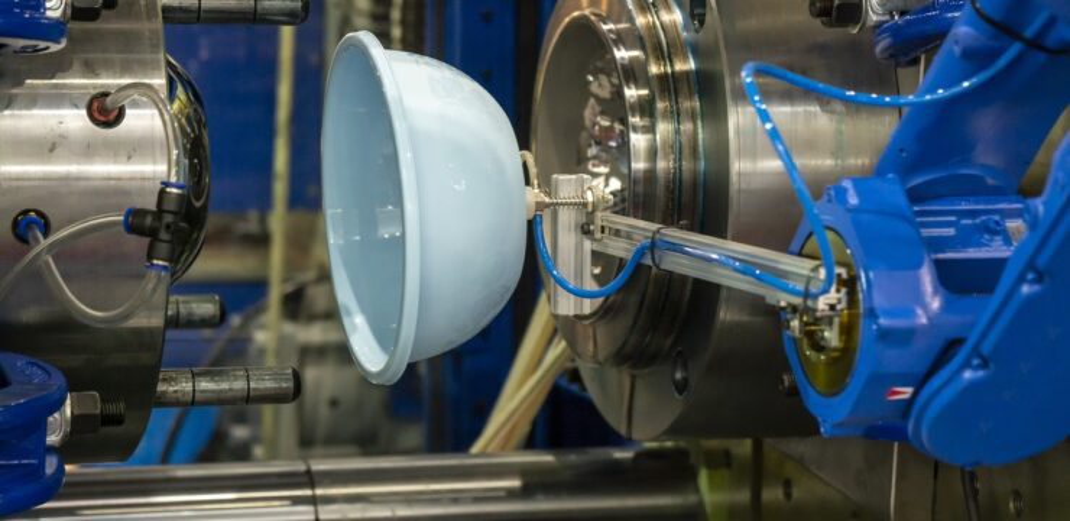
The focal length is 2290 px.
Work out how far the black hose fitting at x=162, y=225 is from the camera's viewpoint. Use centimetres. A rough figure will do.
155 centimetres
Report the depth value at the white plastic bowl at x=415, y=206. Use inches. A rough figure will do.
58 inches
